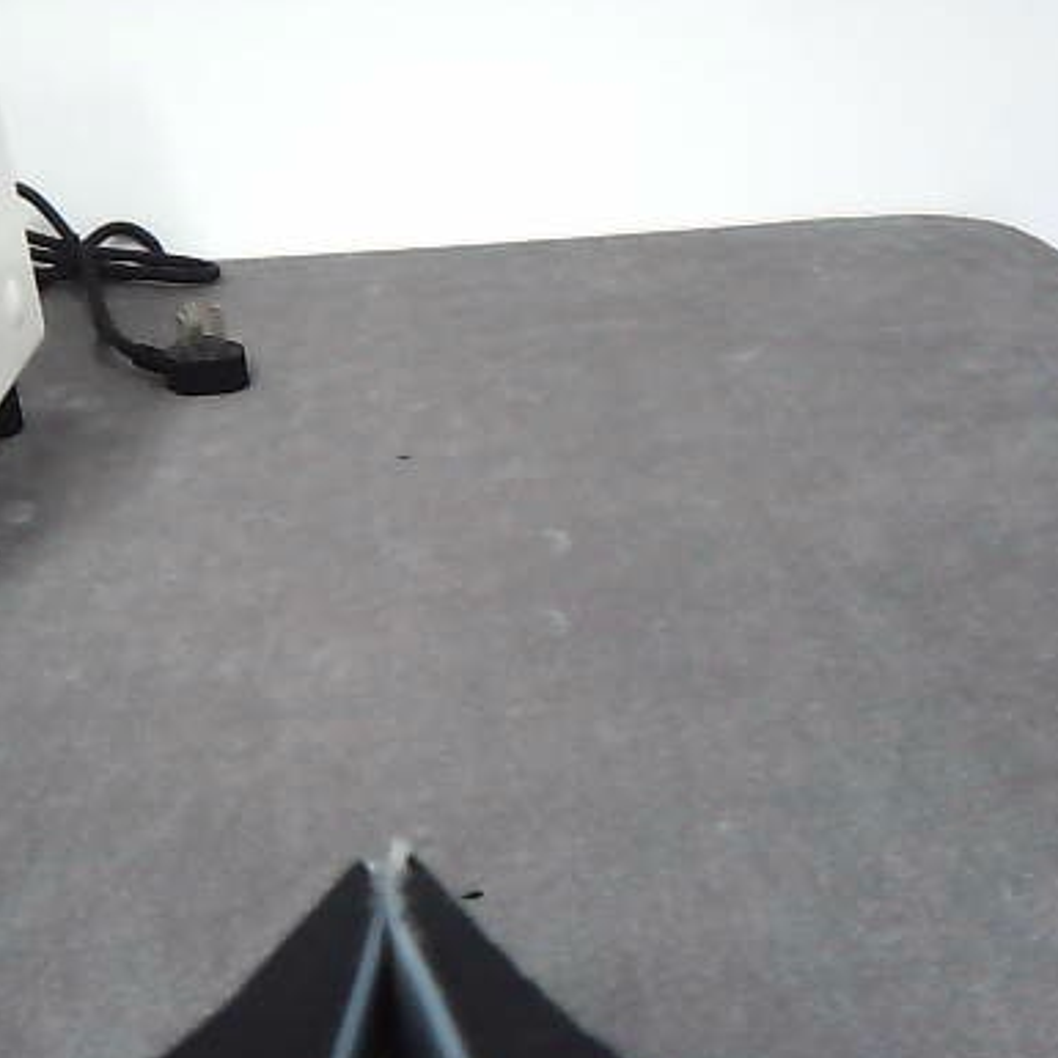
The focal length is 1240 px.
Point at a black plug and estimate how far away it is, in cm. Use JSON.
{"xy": [204, 358], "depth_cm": 55.2}
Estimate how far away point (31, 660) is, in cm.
38.1
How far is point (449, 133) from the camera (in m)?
0.701
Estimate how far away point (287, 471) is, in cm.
48.7
